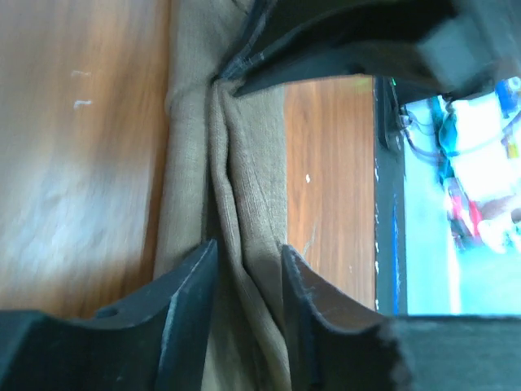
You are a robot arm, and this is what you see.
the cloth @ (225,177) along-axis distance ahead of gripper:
3.4cm
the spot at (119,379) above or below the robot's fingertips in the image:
Below
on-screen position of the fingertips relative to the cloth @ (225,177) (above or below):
Below
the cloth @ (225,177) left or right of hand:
Left
